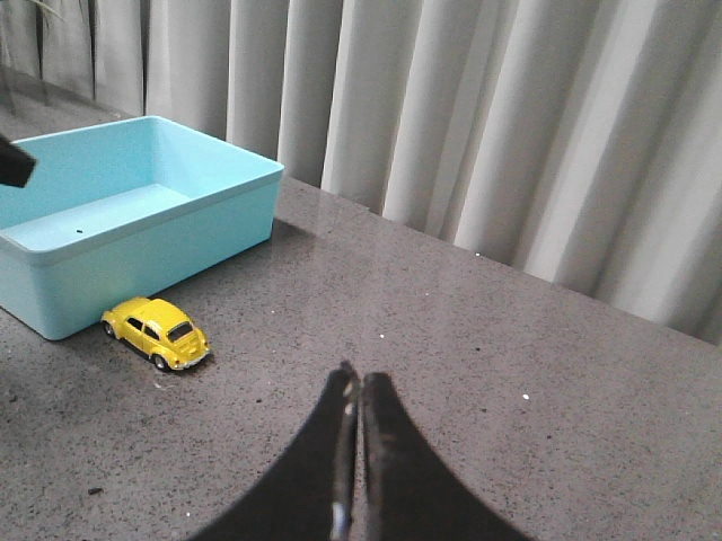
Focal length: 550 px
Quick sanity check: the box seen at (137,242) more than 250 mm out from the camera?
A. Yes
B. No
A
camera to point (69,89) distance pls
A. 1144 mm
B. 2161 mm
A
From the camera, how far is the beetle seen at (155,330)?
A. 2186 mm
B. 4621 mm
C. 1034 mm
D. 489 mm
D
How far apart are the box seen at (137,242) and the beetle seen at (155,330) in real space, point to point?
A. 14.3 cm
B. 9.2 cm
B
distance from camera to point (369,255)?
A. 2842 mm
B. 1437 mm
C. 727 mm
C
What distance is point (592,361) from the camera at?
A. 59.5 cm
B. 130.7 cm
A
